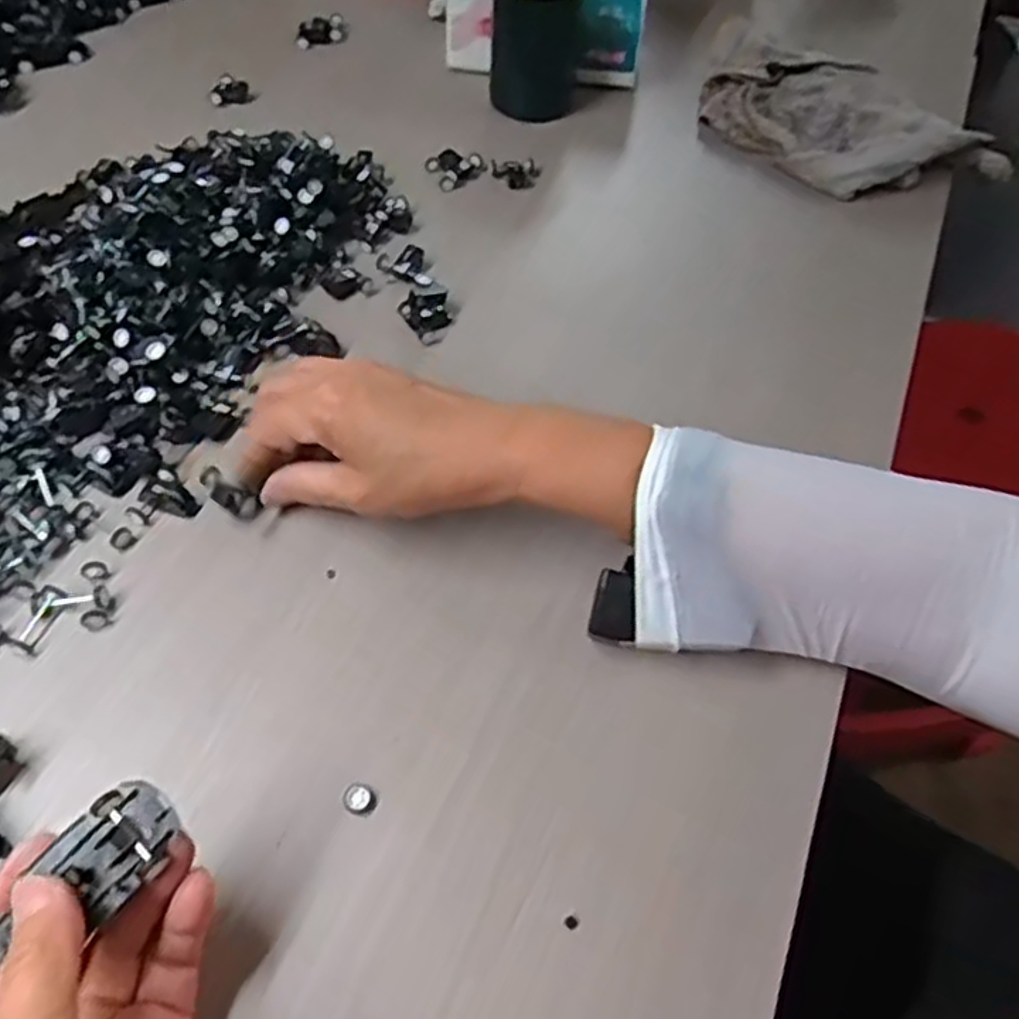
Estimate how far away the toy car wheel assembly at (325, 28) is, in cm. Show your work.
Opposite edges: (296, 35), (347, 26)
Physical size ≈ 4.6 cm
Apparent size = √((347 − 296)² + (35 − 26)²) = 52 px
Focal length ≈ 870 px
Depth = focal length × physical size / apparent size = 870 × 4.6 / 52 = 77.0 cm
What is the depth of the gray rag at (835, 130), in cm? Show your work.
Opposite edges: (700, 98), (1011, 172)
Physical size ≈ 24.7 cm
Apparent size = √((1011 − 700)² + (172 − 98)²) = 320 px
Depth = focal length × physical size / apparent size = 870 × 24.7 / 320 = 67.2 cm
